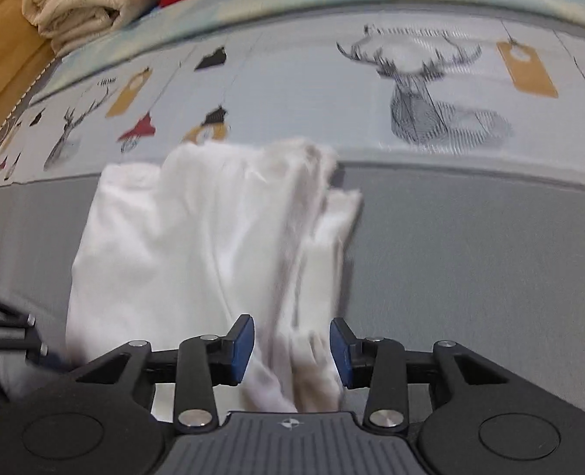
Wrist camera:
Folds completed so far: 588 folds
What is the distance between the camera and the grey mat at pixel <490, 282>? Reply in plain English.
Roughly 20.4 centimetres from the viewpoint.
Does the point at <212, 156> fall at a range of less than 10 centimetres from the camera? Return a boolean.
False
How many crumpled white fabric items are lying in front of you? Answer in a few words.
Just one
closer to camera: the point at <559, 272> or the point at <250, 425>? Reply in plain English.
Pretty sure it's the point at <250, 425>.
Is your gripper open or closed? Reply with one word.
Open
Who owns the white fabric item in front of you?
I can't tell who owns it from the photo.
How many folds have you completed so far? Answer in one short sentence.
I have completed 588 folds so far.
